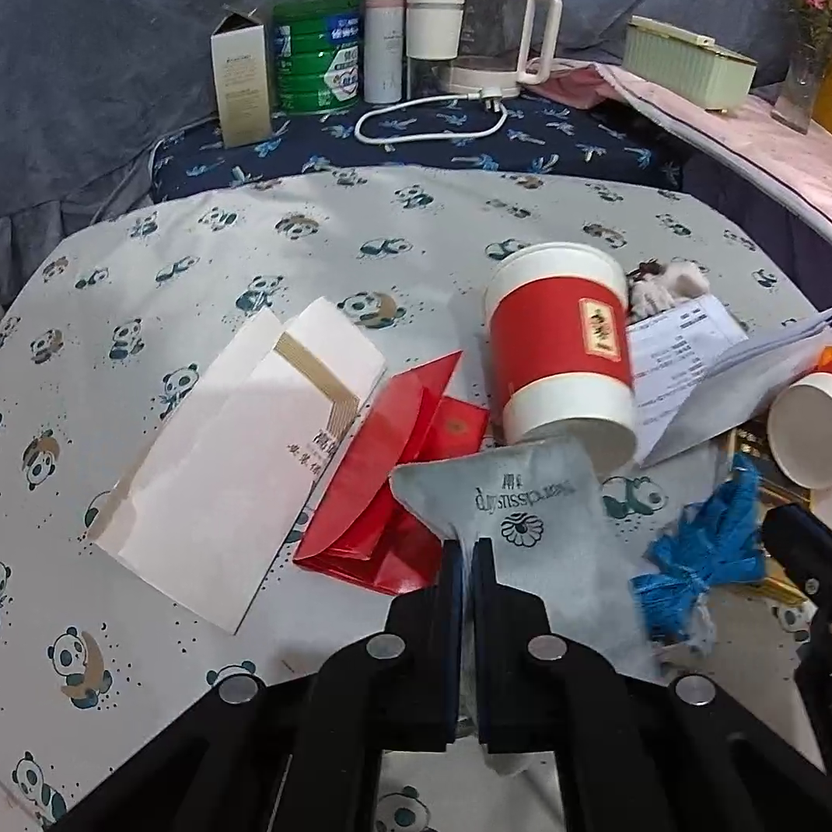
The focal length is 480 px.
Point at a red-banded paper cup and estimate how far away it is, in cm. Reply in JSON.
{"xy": [560, 351], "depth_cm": 17.2}
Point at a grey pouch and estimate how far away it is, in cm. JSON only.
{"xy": [544, 537], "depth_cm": 14.0}
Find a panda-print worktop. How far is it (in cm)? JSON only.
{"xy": [101, 296], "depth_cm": 25.2}
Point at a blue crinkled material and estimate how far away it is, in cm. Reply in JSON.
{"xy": [706, 537], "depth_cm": 15.8}
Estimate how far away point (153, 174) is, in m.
0.497
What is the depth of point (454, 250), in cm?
29.7
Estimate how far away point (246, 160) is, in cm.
44.9
